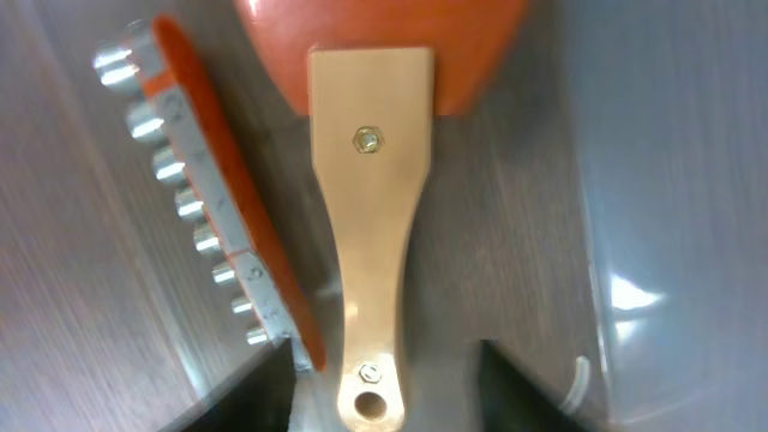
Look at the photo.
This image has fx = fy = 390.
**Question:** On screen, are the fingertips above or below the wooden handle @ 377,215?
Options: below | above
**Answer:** below

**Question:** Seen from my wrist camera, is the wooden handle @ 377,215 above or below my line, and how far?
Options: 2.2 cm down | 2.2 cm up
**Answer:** 2.2 cm up

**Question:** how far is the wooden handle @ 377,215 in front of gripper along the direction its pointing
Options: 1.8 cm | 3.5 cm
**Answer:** 3.5 cm

